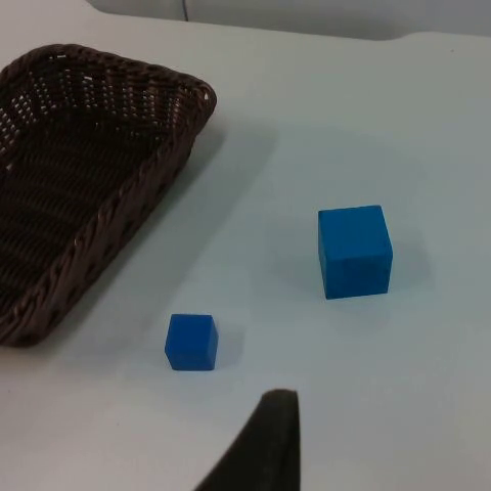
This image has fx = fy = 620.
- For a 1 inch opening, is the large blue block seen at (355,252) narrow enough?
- no
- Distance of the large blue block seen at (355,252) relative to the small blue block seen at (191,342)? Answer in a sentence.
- Going straight from the small blue block seen at (191,342) to the large blue block seen at (355,252) covers 5.1 inches.
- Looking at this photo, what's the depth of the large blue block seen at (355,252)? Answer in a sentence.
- In this image, the depth of the large blue block seen at (355,252) is roughly 17.7 inches.
